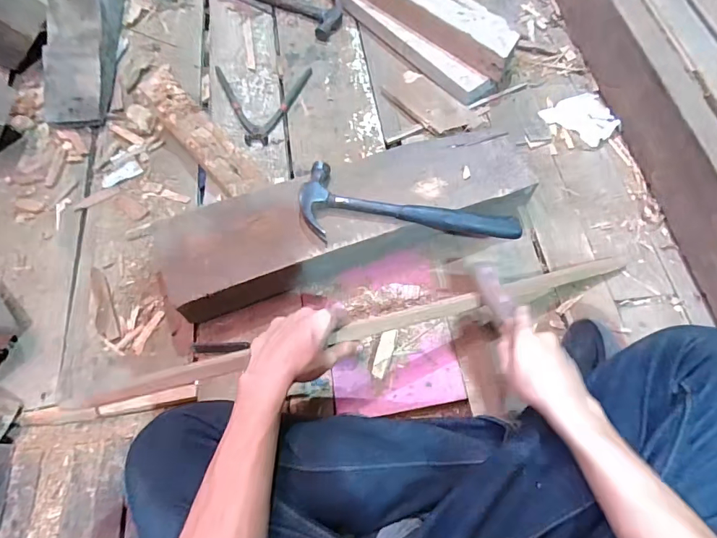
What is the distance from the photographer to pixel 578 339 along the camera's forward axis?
0.570 meters

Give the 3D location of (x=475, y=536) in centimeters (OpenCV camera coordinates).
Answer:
(11.9, 26.9, 42.3)

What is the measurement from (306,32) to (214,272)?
25.24 inches

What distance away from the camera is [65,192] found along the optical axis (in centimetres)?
78.6

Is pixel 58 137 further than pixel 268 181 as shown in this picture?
Yes

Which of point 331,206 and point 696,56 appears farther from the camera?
point 696,56

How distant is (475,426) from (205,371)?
0.324m

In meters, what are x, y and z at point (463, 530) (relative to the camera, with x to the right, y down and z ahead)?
(0.107, 0.265, 0.428)

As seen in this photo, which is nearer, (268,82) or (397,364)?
(397,364)

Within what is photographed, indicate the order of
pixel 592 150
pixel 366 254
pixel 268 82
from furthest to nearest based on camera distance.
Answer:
pixel 268 82 > pixel 592 150 > pixel 366 254

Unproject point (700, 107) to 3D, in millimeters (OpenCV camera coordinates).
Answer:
(575, -272, 688)

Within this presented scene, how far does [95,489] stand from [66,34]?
0.812 meters

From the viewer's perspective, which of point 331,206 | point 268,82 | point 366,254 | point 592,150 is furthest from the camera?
point 268,82

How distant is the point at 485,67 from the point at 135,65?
709 millimetres

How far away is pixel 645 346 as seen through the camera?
0.443m

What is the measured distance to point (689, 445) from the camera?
376 mm

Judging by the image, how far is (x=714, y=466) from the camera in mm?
366

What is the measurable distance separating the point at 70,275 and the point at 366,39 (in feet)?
2.438

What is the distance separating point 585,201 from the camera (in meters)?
0.763

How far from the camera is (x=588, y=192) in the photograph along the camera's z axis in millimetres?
775

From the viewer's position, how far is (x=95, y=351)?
657mm

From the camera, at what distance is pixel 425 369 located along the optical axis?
635mm

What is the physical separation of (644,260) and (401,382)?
0.473m
